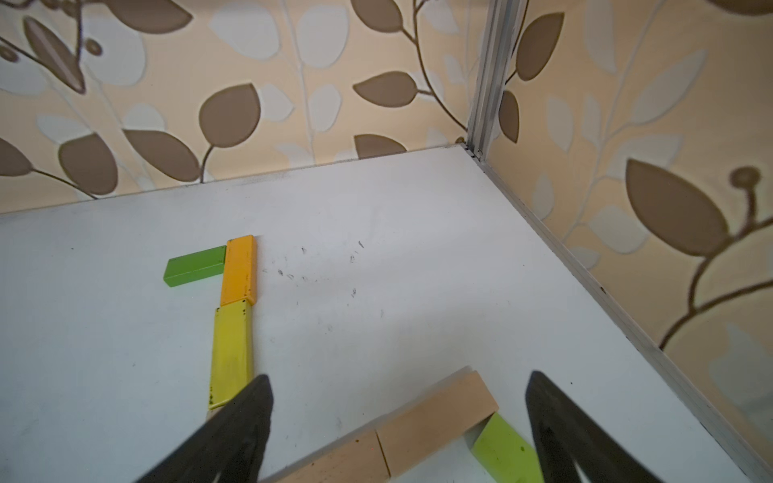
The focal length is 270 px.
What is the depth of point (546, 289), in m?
0.300
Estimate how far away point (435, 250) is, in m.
0.346
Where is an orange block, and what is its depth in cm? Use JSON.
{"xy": [240, 277], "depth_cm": 29.5}
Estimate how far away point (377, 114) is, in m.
0.482
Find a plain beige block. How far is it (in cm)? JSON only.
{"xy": [460, 405], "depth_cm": 21.5}
